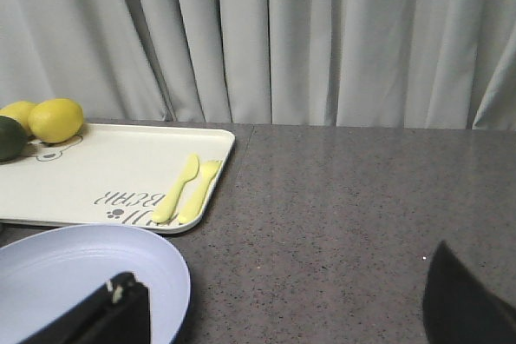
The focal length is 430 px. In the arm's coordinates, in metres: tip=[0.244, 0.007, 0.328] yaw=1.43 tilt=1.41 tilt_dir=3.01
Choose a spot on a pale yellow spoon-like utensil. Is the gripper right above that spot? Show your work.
Pale yellow spoon-like utensil: pixel (162, 213)
Where the gripper would land: below the picture
Error right in the picture ≈ -0.148 m
Error up in the picture ≈ 0.340 m
Picture right, in the arm's axes = (cos(yaw), sin(yaw)) = (cos(1.43), sin(1.43)) = (0.140, 0.990)
Picture up, in the arm's axes = (-sin(yaw), cos(yaw)) = (-0.990, 0.140)
Move = error right × picture right + error up × picture up = -0.148 × (0.140, 0.990) + 0.340 × (-0.990, 0.140) = (-0.357, -0.099) m
Target = tip + move = (0.244, 0.007) + (-0.357, -0.099) = (-0.113, -0.092) m
Length of the move = √((-0.357)² + (-0.099)²) = 0.370 m
Lined up (within 0.02 m)? 0.370 ≥ 0.02, so no
